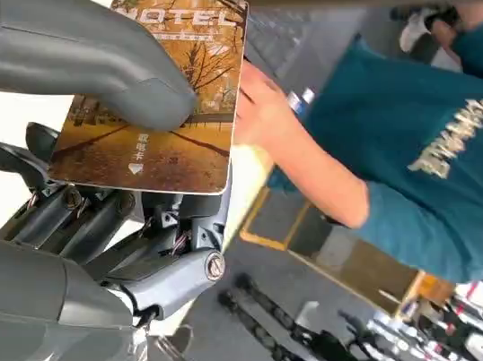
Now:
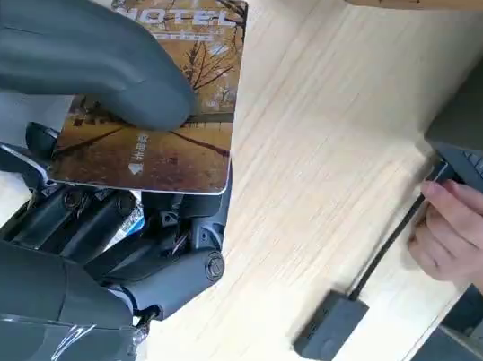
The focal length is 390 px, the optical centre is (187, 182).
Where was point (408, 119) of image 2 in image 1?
out of view
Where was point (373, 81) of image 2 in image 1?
out of view
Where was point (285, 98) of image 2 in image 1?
out of view
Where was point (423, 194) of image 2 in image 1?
hidden
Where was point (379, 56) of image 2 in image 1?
out of view
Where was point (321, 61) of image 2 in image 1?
out of view
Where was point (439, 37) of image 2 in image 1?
out of view
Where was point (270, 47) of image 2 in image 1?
out of view
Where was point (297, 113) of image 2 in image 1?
out of view
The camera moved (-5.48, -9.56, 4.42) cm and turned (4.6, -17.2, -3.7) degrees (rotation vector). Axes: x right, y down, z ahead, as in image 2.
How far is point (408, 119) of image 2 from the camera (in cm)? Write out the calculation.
Match in image 1: out of view, so can't triangulate
Depth ≈ 31.6 cm
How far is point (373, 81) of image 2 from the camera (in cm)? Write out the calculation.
Match in image 1: out of view, so can't triangulate
Depth ≈ 28.3 cm
